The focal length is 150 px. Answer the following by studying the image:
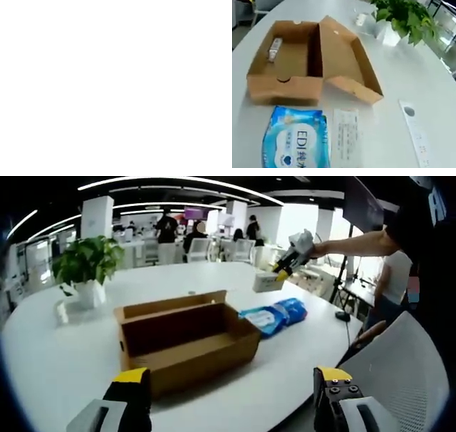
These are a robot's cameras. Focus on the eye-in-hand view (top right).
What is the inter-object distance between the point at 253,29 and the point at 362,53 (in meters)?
0.482

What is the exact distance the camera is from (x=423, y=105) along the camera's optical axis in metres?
0.466

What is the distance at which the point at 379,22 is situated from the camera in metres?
0.702

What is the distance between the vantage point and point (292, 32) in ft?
1.548

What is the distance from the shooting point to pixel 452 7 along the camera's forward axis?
435.8cm

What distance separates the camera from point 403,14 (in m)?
0.571

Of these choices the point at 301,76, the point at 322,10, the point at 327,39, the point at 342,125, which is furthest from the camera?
the point at 322,10

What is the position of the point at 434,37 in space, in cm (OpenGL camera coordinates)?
(45.6, 25.9, -62.4)

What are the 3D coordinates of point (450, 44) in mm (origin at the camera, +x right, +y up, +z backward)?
(4333, 1855, -4753)

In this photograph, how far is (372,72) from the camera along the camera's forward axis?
0.413m

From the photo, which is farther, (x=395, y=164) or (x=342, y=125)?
(x=395, y=164)

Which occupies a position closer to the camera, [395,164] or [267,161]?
[267,161]

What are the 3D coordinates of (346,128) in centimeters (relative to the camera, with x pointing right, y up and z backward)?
(0.2, -4.0, -12.9)

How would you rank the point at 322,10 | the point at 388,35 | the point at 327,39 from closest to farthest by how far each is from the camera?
the point at 327,39 → the point at 388,35 → the point at 322,10

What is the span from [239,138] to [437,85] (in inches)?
30.82

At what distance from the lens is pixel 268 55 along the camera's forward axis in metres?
0.394

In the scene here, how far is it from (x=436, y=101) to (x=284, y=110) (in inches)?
21.78

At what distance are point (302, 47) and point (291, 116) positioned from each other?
0.302 meters

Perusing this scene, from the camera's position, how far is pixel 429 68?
730 mm

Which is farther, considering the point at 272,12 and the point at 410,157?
the point at 272,12

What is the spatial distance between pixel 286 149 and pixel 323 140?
0.069m

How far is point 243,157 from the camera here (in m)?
0.203

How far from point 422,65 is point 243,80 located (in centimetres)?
80.8
